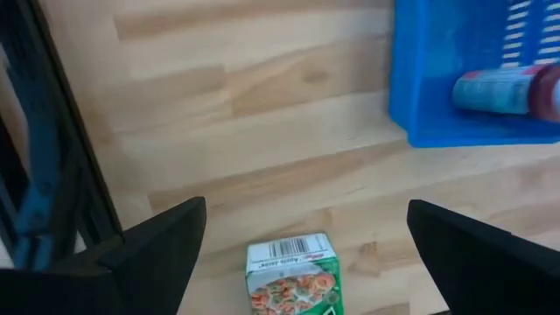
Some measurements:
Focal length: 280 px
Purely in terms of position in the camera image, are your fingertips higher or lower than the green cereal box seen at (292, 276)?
The fingertips are higher in the camera image.
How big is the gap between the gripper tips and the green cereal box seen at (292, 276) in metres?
It measures 0.132 m.
